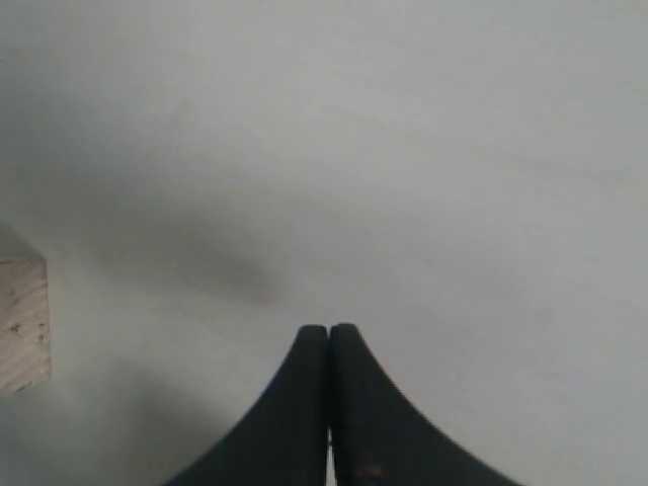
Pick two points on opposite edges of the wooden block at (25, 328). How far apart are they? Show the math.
Physical size ≈ 5.8 cm
Opposite edges: (25, 242), (25, 387)
Size in the image = 387 - 242 = 145 px
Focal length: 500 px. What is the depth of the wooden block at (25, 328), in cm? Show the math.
Distance = focal length * physical size / size in the image = 500 * 5.8 / 145 = 20.0 cm
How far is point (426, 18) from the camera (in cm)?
14.0
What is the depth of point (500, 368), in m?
0.135
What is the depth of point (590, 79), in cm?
12.5
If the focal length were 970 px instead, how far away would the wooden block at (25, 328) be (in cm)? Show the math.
Distance = focal length * physical size / size in the image = 970 * 5.8 / 145 = 38.8 cm
